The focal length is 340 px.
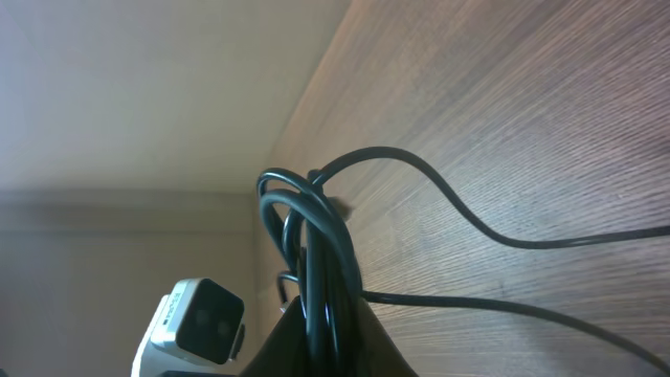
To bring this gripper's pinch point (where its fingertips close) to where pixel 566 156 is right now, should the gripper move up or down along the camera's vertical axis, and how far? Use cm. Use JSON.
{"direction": "up", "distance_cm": 5.3}

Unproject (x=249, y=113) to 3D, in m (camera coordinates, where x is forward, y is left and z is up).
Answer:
(0.647, 0.156, 0.141)

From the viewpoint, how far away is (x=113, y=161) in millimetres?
717

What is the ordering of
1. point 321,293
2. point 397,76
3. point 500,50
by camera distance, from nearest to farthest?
point 321,293 < point 500,50 < point 397,76

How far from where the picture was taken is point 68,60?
1.562 feet

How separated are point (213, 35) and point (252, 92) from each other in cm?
13.1

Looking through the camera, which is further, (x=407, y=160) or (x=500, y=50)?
(x=407, y=160)

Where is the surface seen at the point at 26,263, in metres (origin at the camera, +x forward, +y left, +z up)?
(0.703, 0.638, -0.158)

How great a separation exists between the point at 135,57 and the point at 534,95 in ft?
1.686

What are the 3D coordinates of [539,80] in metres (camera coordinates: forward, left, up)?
(0.209, -0.129, 0.067)

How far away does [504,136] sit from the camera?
0.760ft

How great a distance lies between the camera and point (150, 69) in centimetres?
51.5

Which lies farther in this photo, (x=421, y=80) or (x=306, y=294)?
(x=421, y=80)

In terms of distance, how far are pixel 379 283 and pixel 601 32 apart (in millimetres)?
278

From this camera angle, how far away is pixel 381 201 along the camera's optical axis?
36.8 cm

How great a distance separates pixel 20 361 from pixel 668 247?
0.940 meters

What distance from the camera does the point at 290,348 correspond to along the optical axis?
0.064m

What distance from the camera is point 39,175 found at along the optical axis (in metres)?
0.723

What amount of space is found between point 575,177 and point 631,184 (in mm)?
26

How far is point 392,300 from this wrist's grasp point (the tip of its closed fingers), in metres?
0.269

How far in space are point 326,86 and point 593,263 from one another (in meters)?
0.413

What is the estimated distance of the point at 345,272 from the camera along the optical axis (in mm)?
83

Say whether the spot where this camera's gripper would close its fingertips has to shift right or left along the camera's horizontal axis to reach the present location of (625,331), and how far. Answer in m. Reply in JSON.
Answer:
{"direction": "right", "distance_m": 0.145}

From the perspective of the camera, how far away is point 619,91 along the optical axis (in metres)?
0.171

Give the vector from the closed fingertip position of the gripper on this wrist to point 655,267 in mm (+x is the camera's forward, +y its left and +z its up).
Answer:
(61, -151, -2)

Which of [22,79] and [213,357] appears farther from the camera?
[22,79]

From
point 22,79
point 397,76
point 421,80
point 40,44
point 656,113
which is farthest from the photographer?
point 22,79
